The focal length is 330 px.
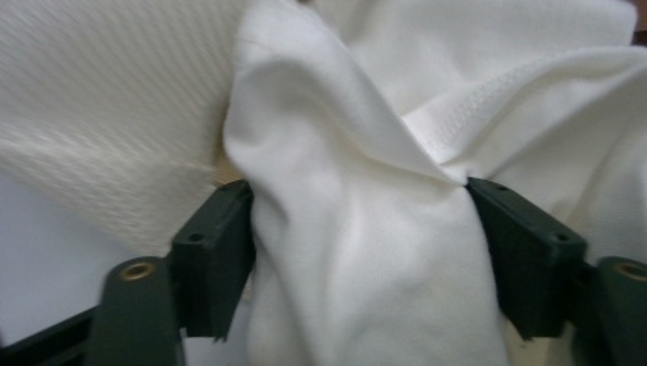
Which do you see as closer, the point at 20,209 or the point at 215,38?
the point at 215,38

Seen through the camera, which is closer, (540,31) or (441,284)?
(441,284)

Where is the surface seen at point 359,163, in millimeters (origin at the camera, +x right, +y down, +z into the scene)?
(9, -5, 88)

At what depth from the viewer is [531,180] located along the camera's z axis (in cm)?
10.2

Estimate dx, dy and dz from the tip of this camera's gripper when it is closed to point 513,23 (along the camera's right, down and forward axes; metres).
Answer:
(0.056, -0.063, 0.001)

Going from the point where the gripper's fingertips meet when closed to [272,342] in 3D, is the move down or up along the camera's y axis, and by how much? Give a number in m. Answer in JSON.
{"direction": "down", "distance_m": 0.031}

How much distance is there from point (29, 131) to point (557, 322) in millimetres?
130

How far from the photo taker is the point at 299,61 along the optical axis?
77 millimetres

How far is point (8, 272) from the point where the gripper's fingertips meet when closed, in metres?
0.132

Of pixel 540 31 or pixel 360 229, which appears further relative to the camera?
pixel 540 31

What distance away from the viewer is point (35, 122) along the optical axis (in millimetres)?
82

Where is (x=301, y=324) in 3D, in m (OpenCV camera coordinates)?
(-0.005, 0.032, 0.075)

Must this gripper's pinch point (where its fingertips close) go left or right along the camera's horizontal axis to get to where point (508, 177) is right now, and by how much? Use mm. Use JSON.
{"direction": "right", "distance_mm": 48}

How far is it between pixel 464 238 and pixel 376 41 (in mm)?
83

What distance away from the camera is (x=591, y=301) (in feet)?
0.202

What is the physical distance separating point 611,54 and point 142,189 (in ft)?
0.464

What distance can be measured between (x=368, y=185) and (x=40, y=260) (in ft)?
0.436

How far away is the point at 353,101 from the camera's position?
0.081 metres

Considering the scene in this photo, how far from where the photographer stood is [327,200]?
0.084 metres

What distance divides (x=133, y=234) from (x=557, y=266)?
0.108 metres

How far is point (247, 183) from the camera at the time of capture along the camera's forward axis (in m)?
0.093

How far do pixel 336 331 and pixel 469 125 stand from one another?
6.9 cm

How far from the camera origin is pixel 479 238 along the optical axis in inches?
3.23

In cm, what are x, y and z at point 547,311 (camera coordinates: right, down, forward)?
(4.6, 2.7, 6.8)

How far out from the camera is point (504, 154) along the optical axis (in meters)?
0.097
